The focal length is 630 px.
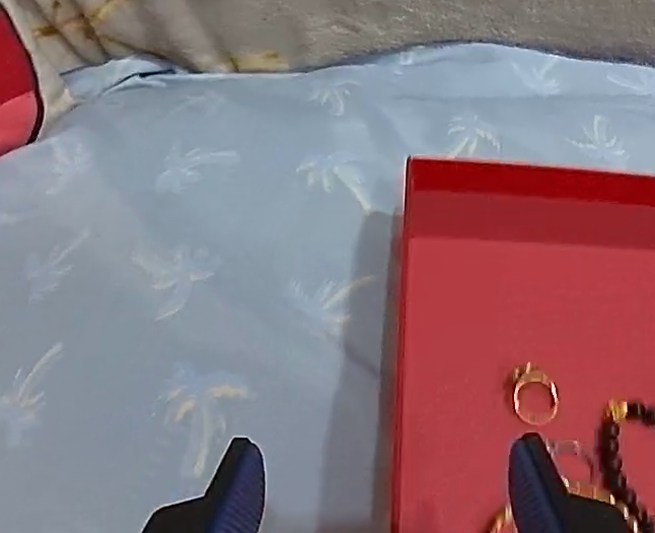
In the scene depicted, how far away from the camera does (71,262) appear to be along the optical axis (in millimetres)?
318

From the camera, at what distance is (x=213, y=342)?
277 millimetres

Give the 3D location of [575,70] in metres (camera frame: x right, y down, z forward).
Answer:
(0.182, -0.148, 0.424)

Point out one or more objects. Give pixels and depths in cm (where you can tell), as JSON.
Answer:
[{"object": "small gold ring", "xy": [533, 393]}, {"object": "red tray", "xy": [595, 225], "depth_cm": 30.5}, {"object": "pale blue bed sheet", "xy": [27, 337], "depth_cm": 28.3}]

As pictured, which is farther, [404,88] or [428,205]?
[404,88]

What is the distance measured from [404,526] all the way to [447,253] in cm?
15.1

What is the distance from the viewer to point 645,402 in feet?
0.78

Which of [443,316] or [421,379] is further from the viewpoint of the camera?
[443,316]

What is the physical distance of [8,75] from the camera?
1.255ft

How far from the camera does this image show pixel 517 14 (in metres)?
0.42

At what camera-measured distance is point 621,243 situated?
1.012 feet

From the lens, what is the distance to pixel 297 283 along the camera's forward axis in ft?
0.98

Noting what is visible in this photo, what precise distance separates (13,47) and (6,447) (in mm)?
290

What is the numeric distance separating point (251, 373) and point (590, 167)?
0.757 ft

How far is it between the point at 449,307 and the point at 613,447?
102mm

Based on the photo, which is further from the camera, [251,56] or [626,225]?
[251,56]

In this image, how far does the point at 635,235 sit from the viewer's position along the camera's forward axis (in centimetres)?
30.4

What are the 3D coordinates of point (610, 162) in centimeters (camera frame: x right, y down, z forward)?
(17.0, -6.4, 34.5)
